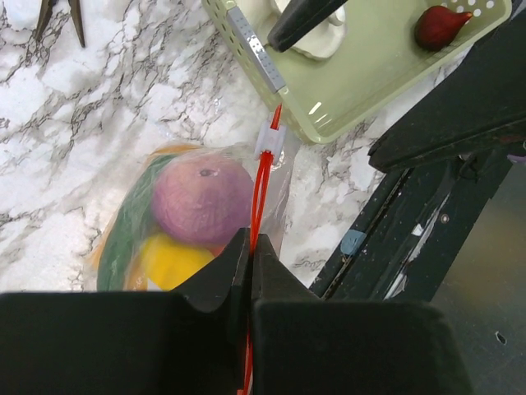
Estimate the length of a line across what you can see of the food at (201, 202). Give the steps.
True span ≈ 6.3 cm
Opposite edges: (197, 245), (206, 154)
Span in the image = √((206 - 197)² + (245 - 154)²) = 91 px
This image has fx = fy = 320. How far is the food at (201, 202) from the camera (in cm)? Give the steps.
Distance = focal length × true span / span in the image = 320 × 6.3 / 91 = 22.2 cm
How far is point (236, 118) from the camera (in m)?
0.359
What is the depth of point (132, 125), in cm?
33.0
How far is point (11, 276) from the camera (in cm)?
30.1
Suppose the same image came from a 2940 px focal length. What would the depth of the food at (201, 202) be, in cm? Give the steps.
Distance = focal length × true span / span in the image = 2940 × 6.3 / 91 = 203.5 cm
